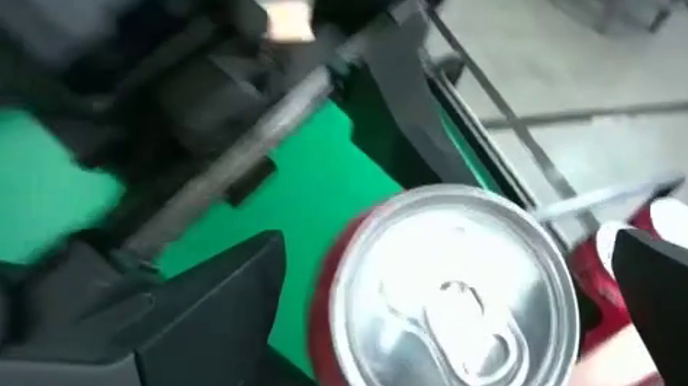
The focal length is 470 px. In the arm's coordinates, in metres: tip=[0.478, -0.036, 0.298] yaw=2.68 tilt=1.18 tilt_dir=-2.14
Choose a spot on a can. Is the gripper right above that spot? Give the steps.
Can: pixel (444, 315)
Where the gripper would land: (460, 255)
Offset right in the picture ≈ -0.004 m
Offset up in the picture ≈ -0.015 m
Picture right, in the arm's axes = (cos(yaw), sin(yaw)) = (cos(2.68), sin(2.68)) = (-0.895, 0.445)
Picture up, in the arm's axes = (-sin(yaw), cos(yaw)) = (-0.445, -0.895)
Move = offset right × picture right + offset up × picture up = -0.004 × (-0.895, 0.445) + (-0.015) × (-0.445, -0.895) = (0.010, 0.012) m
Target = tip + move = (0.478, -0.036) + (0.010, 0.012) = (0.488, -0.024) m
Distance to move = √(0.010² + 0.012²) = 0.016 m
Lined up (within 0.02 m)? 0.016 < 0.02, so yes
